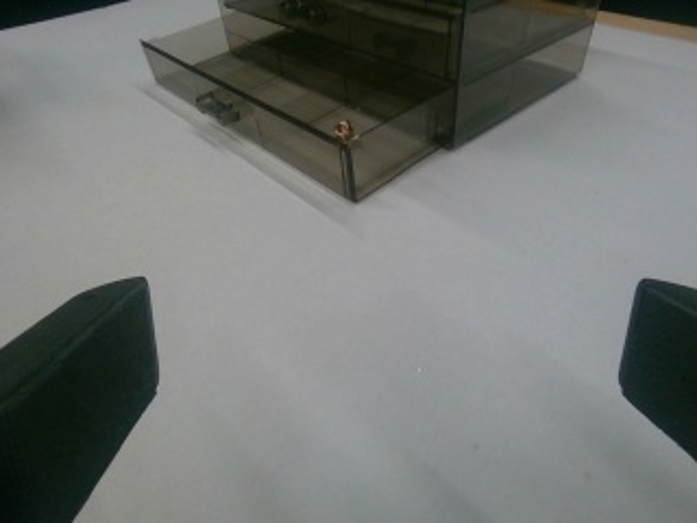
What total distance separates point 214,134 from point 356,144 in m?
0.122

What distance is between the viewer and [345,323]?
17.7 cm

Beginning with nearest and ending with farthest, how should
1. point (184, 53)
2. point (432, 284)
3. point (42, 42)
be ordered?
1. point (432, 284)
2. point (184, 53)
3. point (42, 42)

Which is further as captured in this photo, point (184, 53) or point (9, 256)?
point (184, 53)

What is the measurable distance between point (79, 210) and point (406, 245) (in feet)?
0.550

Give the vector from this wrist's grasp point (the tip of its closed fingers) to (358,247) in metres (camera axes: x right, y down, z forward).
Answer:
(-0.001, -0.013, 0.095)

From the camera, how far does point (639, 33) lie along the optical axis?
37.6 centimetres

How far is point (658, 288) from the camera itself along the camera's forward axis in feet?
0.269

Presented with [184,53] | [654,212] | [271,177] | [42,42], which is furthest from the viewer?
[42,42]

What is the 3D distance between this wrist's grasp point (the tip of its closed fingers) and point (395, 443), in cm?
5.7

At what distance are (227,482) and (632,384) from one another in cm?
10.7

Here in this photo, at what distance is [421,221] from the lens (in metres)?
0.218

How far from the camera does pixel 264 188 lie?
245 millimetres

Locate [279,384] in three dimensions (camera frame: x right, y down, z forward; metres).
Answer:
(-0.023, 0.041, 0.158)

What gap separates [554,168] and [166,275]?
194 millimetres

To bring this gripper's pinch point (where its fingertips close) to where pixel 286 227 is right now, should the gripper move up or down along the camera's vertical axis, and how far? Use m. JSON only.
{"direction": "up", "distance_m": 0.022}

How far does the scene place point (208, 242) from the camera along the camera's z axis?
214mm

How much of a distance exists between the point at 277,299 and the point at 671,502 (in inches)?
5.40

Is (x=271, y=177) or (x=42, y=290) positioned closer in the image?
(x=42, y=290)

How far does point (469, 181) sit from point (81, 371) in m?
0.207

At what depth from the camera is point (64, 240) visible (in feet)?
0.725

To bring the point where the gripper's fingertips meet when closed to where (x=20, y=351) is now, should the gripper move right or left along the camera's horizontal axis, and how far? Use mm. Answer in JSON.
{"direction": "left", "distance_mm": 48}

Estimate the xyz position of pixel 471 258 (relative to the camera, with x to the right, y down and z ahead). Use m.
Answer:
(0.051, -0.001, 0.198)

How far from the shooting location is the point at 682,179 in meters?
0.229

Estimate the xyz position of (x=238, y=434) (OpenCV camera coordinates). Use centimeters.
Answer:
(-3.4, 5.4, 14.6)

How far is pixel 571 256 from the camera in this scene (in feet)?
0.645
